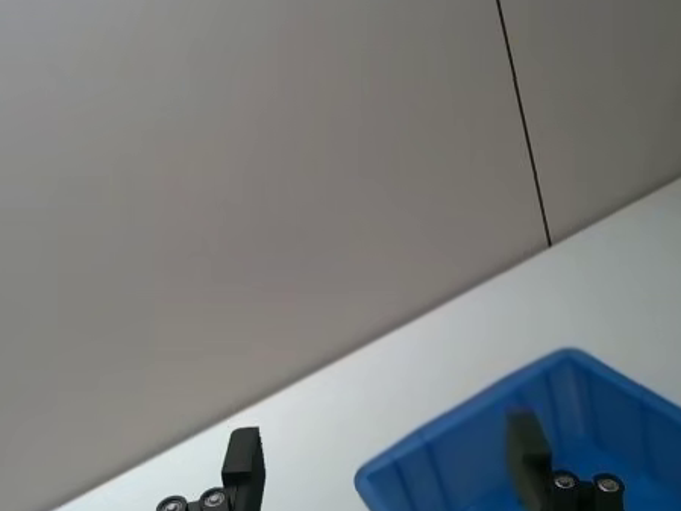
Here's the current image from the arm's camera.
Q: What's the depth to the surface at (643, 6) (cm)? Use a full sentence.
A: The depth at the surface at (643, 6) is 64.3cm.
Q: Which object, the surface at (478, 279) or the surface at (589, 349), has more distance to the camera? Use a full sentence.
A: Of the surface at (478, 279) and the surface at (589, 349), the more remote from the camera is the surface at (478, 279).
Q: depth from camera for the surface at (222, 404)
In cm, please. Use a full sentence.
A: The surface at (222, 404) sits 58.1cm from the camera.
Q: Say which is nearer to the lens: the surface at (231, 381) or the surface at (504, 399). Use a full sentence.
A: Between the surface at (231, 381) and the surface at (504, 399), the lens is nearest to the surface at (504, 399).
